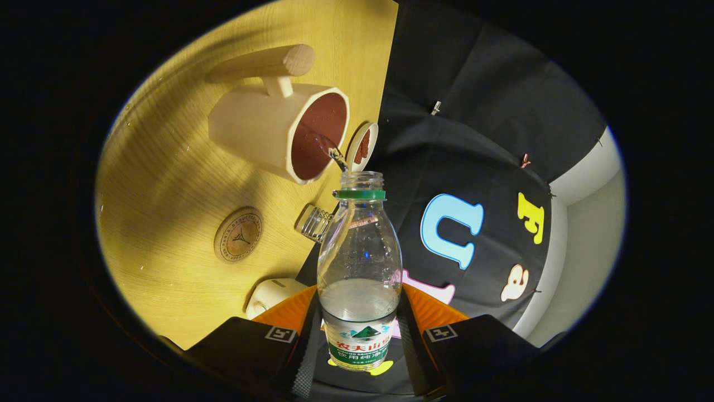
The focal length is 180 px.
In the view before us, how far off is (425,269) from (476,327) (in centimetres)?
63.8

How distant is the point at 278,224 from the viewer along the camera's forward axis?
337 mm

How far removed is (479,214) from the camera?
72.8cm

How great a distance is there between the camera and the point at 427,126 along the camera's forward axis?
85.2cm

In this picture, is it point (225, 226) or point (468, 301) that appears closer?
point (225, 226)

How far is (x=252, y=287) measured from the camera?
0.296 m

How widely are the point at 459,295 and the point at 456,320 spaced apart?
2.381 ft

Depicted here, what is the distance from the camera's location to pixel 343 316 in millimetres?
97

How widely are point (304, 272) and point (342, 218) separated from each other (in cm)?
57.8

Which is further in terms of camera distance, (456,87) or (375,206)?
(456,87)

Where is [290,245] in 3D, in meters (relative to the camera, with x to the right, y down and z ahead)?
(-0.177, 0.105, 0.420)

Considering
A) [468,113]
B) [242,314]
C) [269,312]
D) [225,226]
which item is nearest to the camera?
[269,312]

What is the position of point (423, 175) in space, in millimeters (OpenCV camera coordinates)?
(275, -170, 775)

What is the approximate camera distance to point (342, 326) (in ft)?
0.318

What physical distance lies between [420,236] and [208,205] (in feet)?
2.210

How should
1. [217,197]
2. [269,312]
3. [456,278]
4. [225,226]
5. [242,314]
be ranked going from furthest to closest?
1. [456,278]
2. [242,314]
3. [225,226]
4. [217,197]
5. [269,312]

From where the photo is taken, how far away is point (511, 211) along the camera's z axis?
0.749m

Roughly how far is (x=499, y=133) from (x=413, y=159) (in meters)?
0.617

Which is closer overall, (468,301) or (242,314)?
(242,314)

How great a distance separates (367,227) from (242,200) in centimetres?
19.8

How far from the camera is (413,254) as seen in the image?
0.654 metres

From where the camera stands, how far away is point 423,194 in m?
0.742

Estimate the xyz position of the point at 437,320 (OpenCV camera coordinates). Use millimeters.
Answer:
(43, 73, 79)
